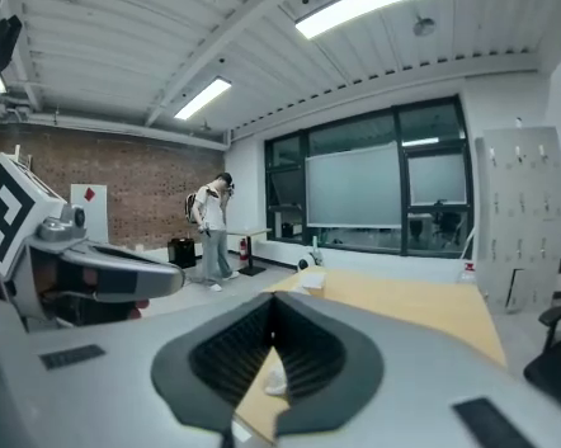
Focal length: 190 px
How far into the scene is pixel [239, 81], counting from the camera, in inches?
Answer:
It's roughly 84.4in from the lens.
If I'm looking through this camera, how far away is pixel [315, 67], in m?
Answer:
1.905m or so.
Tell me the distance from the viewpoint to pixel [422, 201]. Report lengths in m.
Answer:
Roughly 2.309m.
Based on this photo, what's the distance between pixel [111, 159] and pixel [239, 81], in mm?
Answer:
2566mm
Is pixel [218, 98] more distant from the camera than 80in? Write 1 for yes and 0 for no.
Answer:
1
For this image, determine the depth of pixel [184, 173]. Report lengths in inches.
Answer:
Its depth is about 142.3in.
